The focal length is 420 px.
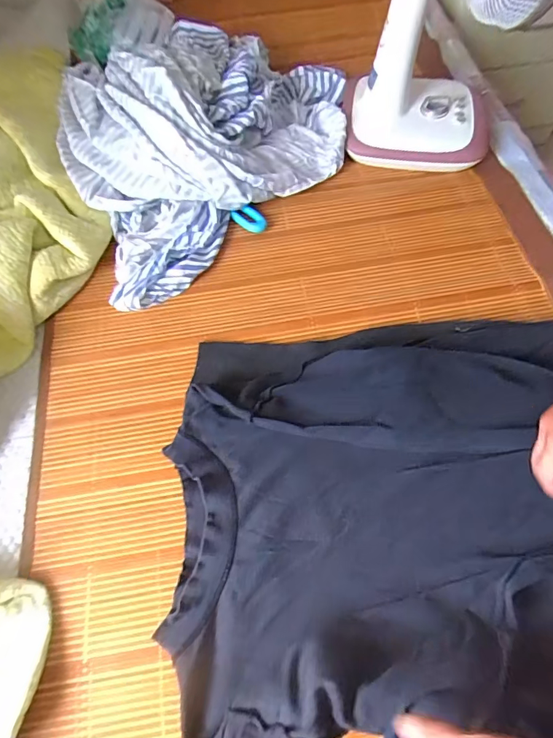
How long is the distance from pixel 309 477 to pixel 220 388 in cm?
14.7

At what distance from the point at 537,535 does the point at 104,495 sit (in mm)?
473

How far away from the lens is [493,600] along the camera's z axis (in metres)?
0.40

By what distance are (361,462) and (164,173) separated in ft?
1.58

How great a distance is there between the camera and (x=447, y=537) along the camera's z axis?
0.44m

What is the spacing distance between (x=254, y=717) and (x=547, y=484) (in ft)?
1.14

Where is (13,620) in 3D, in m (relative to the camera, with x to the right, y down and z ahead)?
(-0.256, 0.245, 0.408)

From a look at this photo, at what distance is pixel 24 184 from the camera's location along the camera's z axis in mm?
651

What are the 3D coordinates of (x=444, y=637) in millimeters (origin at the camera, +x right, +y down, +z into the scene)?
(151, 241, 375)

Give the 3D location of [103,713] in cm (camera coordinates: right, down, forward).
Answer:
(-16.1, 32.1, 38.9)

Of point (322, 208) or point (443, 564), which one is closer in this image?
point (443, 564)

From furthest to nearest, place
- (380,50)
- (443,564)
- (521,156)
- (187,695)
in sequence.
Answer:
1. (521,156)
2. (380,50)
3. (443,564)
4. (187,695)

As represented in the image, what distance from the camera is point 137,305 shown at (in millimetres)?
578

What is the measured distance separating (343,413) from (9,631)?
0.40 meters

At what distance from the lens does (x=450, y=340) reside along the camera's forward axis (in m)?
0.52

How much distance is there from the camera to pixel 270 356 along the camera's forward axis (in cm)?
53.9

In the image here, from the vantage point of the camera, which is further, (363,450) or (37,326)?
(37,326)

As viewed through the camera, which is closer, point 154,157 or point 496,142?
point 154,157

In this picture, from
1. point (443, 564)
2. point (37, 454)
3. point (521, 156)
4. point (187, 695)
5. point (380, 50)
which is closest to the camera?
point (187, 695)

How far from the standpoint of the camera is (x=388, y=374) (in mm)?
484

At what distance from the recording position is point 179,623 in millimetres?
403

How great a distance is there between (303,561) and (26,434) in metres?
0.37

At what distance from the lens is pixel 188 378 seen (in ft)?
1.77
